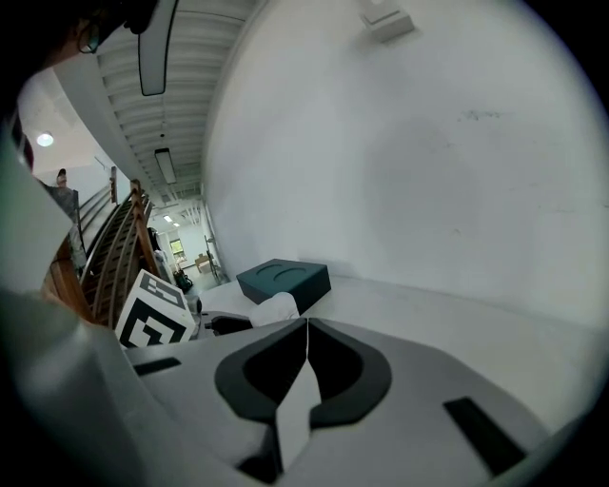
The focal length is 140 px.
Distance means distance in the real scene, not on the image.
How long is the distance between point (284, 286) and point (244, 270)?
1.24m

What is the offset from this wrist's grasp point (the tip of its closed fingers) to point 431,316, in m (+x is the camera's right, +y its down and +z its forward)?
(0.221, 0.070, 0.080)

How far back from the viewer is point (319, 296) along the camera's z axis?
0.32 m

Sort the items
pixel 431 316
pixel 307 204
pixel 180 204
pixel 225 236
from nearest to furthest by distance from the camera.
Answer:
pixel 431 316 → pixel 307 204 → pixel 225 236 → pixel 180 204

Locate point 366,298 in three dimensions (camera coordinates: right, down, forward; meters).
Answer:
(0.130, 0.116, 0.290)

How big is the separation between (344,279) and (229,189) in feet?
3.48

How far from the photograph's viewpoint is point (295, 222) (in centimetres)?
51.0

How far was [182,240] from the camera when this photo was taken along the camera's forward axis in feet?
9.97

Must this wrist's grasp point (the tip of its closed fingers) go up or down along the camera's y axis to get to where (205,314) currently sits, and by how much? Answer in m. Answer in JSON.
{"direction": "down", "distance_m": 0.051}

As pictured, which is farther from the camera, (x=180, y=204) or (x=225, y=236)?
(x=180, y=204)

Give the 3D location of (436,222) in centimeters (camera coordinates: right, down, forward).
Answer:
(22.8, -4.1, 20.2)

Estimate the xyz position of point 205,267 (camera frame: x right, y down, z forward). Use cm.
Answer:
(-266.0, 59.4, 328.3)

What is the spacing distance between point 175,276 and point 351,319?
3.93 meters

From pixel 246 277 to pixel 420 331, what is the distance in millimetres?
407

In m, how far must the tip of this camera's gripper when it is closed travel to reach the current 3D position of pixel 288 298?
0.12

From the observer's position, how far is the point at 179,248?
2993mm

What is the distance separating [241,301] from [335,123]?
0.54 meters

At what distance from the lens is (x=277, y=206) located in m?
0.56

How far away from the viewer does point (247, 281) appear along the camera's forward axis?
0.35 m

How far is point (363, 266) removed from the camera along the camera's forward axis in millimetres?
356

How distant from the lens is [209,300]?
433mm

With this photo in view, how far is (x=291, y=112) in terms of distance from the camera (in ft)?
1.15

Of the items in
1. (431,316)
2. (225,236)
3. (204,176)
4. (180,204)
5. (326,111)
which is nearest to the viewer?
(431,316)

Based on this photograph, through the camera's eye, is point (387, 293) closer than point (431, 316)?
No

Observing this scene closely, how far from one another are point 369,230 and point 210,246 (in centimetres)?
390.1

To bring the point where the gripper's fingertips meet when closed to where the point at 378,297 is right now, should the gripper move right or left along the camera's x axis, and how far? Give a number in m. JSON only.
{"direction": "right", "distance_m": 0.160}

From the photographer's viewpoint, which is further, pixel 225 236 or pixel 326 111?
pixel 225 236
